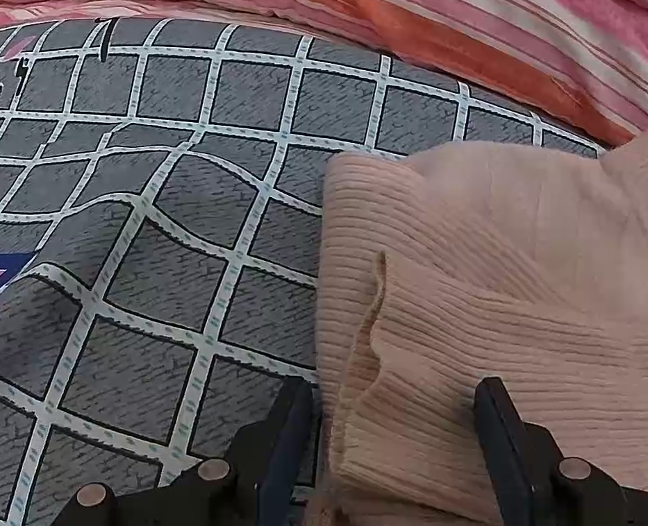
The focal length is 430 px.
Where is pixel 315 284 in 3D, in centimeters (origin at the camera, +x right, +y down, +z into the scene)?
(-0.3, 0.8, 15.3)

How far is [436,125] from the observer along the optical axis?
19.2 cm

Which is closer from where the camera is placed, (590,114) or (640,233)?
(640,233)

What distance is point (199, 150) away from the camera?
17.5cm

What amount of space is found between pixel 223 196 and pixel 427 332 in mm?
98

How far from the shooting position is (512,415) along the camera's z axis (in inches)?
3.47

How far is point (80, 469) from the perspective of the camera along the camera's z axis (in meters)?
0.092

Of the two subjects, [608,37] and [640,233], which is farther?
[608,37]

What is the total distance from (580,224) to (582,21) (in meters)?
0.145

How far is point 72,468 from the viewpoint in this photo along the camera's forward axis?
9.1cm

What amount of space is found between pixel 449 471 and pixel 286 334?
6.8 centimetres

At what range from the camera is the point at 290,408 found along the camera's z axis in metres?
0.100

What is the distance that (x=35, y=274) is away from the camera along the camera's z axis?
0.109m

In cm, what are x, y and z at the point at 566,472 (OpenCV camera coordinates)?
(4.6, 4.1, 6.6)

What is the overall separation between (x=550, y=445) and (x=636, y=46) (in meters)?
0.259

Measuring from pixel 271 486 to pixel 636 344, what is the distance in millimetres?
141

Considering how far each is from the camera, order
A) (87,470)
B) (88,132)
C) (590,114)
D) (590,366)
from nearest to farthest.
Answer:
(87,470), (590,366), (88,132), (590,114)

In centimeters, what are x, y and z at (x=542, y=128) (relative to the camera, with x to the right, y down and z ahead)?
(11.1, -7.2, 19.3)

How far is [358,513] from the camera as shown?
0.289 feet

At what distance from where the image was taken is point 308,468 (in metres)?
0.104

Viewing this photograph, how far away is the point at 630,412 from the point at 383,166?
12.3 centimetres

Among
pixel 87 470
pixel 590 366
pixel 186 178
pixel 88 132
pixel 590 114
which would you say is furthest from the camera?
pixel 590 114

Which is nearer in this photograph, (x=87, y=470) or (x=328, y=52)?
(x=87, y=470)
